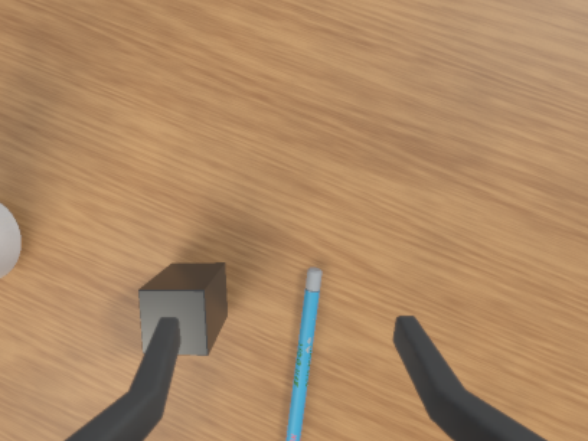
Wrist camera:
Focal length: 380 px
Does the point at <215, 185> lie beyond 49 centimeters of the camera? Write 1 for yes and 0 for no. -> 0
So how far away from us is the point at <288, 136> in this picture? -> The camera is separated from the point at <288, 136> by 20.5 centimeters.
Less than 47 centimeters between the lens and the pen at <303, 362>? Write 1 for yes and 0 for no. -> 1
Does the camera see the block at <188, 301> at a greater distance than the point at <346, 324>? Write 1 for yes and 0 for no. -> 0
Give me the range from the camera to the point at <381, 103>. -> From the viewpoint of this photo, the point at <381, 103> is 20.1 centimeters away.
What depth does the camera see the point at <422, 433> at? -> The point at <422, 433> sits 23.1 centimeters from the camera.
